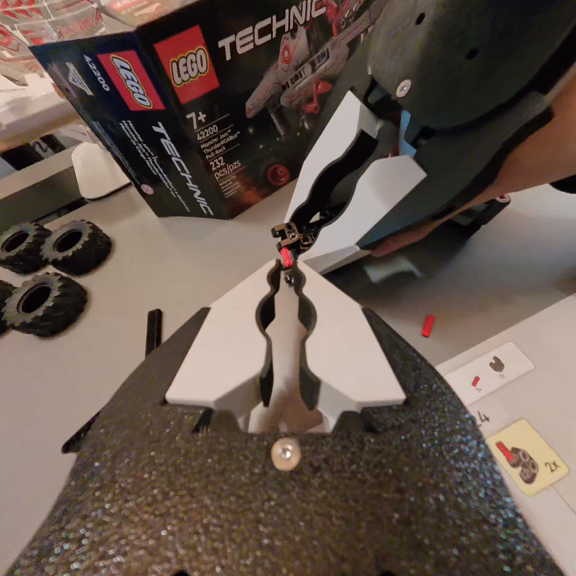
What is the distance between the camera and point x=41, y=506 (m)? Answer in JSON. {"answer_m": 0.151}
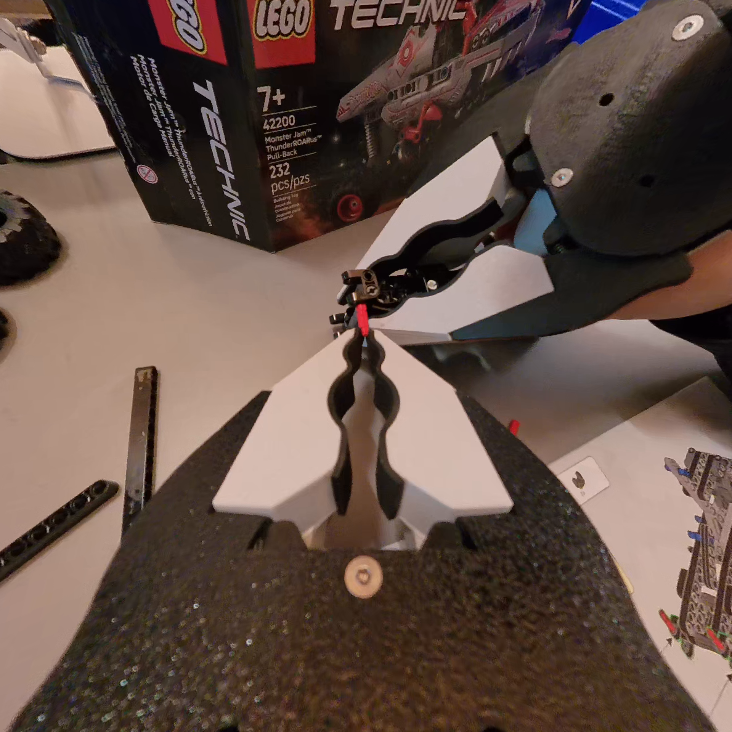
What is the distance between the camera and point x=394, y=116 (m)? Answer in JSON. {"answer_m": 0.192}
